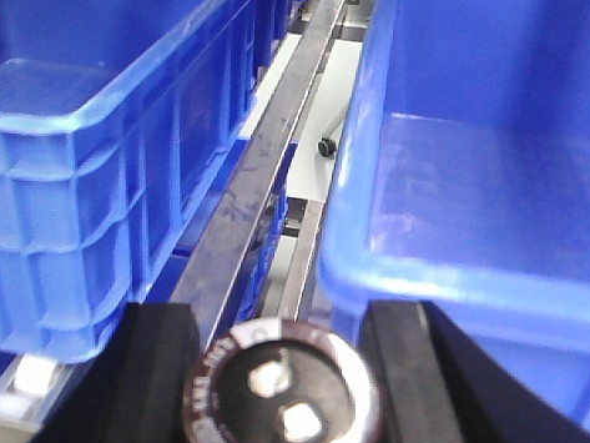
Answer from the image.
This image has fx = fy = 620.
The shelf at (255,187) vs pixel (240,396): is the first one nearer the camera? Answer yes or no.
No.
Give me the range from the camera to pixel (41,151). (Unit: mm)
About 297 mm.
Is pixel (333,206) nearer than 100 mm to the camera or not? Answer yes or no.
No.
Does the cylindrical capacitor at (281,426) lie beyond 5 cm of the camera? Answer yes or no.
Yes.
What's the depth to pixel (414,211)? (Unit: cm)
About 52.2 cm.
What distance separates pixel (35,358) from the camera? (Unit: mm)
About 395 mm.
